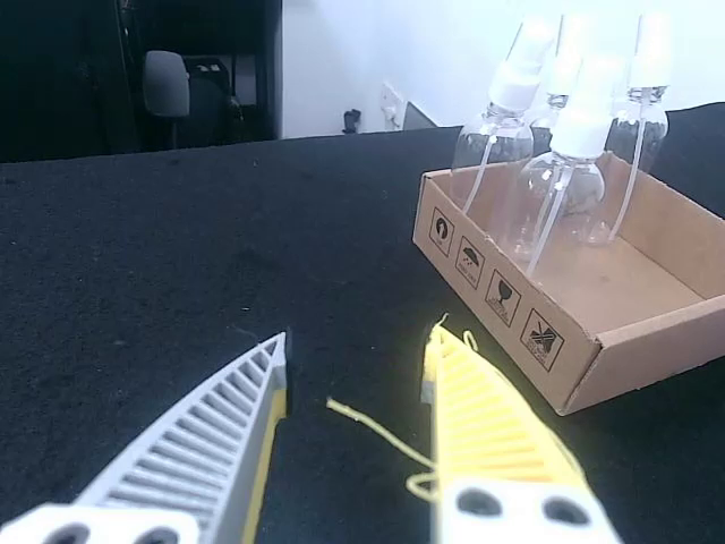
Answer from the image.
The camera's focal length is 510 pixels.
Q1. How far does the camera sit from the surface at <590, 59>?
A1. About 217 millimetres.

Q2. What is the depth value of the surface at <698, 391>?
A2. It's 263 millimetres away.

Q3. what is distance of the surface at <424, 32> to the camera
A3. Close to 1309 millimetres.

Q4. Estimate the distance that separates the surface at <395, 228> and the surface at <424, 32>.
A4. Just about 1112 millimetres.

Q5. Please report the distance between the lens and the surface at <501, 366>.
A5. About 266 millimetres from the camera.

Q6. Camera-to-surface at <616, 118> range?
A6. Roughly 312 millimetres from the viewpoint.

